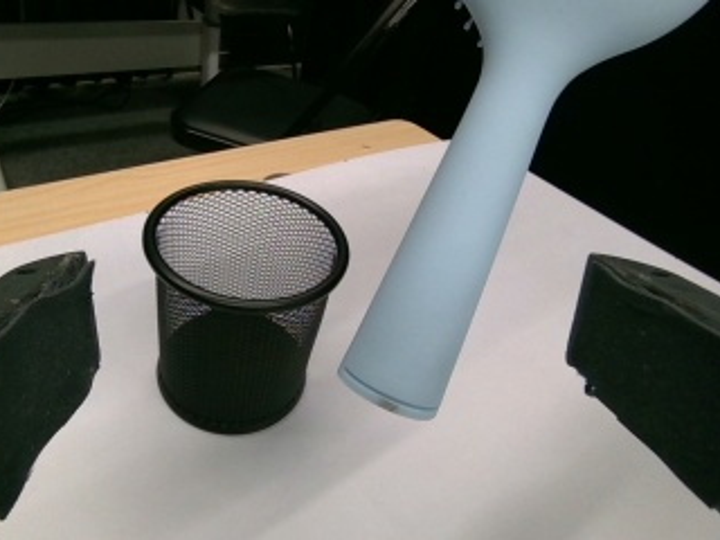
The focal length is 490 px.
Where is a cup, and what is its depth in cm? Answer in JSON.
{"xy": [244, 241], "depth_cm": 26.7}
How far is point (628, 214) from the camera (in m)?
0.773
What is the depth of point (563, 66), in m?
0.127
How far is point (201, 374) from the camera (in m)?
0.224
